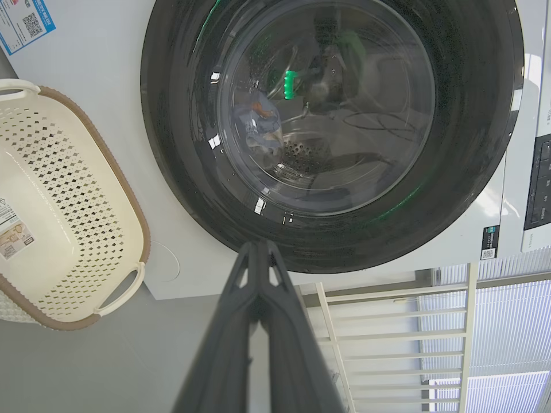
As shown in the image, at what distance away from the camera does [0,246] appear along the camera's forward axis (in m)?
0.358

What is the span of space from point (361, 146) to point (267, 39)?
19.3cm

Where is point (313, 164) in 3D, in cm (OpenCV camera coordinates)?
(5.8, -6.4, 43.2)

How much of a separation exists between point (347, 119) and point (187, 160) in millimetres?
232

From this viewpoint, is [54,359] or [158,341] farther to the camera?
[158,341]

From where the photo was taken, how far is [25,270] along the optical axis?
386mm

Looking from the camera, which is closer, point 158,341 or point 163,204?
point 163,204

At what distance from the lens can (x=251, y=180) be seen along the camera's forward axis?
443 mm

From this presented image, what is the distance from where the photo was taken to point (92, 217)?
1.495 ft

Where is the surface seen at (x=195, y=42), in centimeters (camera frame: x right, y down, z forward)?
(-9.5, -19.6, 32.3)

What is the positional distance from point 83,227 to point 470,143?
0.588 m

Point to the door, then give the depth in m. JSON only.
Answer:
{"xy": [175, 132], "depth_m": 0.375}

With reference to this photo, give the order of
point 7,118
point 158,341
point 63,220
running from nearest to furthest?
point 7,118
point 63,220
point 158,341

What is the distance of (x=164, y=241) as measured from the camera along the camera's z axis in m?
0.513

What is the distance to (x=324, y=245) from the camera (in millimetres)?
434

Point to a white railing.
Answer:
[393, 333]

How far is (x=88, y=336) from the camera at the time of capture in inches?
18.15

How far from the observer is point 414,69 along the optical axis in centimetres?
33.1

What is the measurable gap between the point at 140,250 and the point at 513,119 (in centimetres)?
53.3
